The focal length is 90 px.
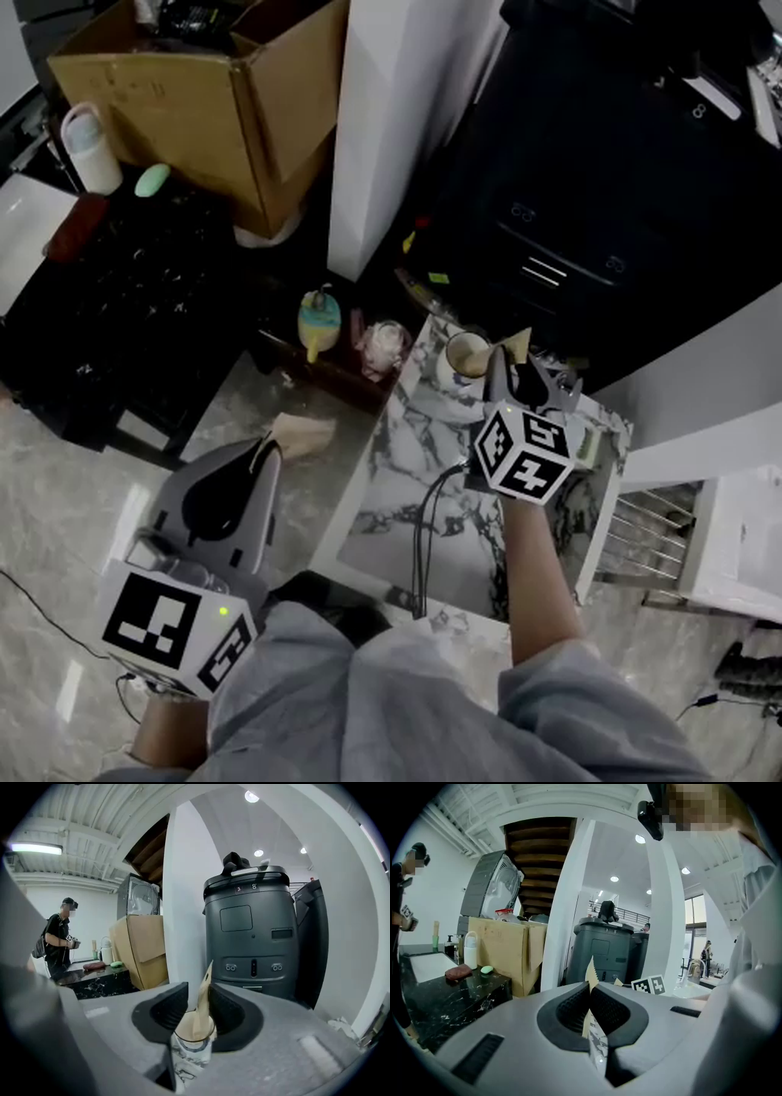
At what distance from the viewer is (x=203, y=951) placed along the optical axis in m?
0.874

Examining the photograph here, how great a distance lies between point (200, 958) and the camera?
81.1cm

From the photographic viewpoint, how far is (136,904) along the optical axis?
43.63 inches

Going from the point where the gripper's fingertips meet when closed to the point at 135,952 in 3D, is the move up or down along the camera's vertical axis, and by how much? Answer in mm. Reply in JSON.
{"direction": "down", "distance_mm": 29}

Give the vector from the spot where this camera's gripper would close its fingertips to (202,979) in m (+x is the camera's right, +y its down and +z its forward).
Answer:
(0.058, 0.340, 0.711)

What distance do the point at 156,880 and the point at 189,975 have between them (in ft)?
7.270

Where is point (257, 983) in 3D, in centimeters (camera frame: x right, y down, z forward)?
(30.3, 23.2, 38.6)

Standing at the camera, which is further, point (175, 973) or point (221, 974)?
point (175, 973)

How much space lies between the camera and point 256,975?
39.3cm

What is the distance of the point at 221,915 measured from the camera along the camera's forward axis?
480 mm

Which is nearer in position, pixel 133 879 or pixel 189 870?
pixel 189 870

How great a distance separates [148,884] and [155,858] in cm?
69.0

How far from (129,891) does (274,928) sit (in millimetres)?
1564

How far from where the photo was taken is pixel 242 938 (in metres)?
0.427

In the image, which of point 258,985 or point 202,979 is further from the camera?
point 202,979

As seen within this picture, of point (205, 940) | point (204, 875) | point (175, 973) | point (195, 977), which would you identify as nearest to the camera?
point (175, 973)

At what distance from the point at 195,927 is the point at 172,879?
40.1 cm

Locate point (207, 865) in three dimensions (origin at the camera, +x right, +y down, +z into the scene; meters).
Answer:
(0.156, -1.091, 1.180)

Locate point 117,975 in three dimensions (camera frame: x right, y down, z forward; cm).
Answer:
(-44.5, 21.5, 40.1)

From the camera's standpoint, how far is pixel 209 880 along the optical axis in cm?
44.4

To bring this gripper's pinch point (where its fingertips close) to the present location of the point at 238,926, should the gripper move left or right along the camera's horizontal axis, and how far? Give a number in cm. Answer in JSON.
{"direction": "right", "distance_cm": 21.3}

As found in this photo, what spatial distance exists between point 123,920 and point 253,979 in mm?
759

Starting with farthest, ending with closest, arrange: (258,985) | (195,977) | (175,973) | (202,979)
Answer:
(202,979)
(195,977)
(175,973)
(258,985)

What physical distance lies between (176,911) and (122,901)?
117.3 centimetres

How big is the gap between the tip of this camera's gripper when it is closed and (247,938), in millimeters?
400

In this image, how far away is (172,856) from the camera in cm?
52.7

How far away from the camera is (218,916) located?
488 mm
